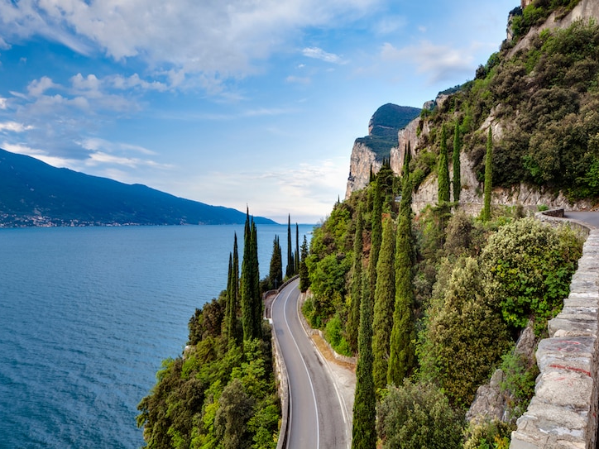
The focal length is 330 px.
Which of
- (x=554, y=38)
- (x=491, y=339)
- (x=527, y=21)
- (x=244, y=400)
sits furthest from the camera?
(x=527, y=21)

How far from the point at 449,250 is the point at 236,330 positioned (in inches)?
937

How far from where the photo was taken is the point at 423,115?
62887 millimetres

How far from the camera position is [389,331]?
20494 millimetres

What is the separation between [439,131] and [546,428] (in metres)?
53.7

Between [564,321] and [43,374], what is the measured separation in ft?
161

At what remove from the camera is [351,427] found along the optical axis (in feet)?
69.8

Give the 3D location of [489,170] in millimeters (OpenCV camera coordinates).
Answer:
(14411, -4058, 24915)

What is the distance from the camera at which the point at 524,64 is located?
45818 millimetres

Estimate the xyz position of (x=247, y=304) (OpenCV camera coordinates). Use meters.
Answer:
(-4.97, 7.77, 32.20)

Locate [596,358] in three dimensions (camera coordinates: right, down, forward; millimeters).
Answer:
(5004, 2258, 5486)

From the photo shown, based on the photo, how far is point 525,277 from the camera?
9.79 m

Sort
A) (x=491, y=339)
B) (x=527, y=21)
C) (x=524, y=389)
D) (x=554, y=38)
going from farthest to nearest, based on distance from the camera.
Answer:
1. (x=527, y=21)
2. (x=554, y=38)
3. (x=491, y=339)
4. (x=524, y=389)

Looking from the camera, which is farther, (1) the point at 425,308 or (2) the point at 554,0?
(2) the point at 554,0

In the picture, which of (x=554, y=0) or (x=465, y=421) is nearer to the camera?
(x=465, y=421)

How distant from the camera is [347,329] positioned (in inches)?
1072

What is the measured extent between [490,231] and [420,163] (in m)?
34.9

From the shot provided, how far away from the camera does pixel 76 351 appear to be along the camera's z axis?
43.8m

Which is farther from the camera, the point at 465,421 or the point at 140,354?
the point at 140,354

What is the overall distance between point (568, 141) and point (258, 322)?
35.3 meters

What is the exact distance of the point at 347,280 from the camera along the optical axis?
32.2 m

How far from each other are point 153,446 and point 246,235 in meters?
19.3

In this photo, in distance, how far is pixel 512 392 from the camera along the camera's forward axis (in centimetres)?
826
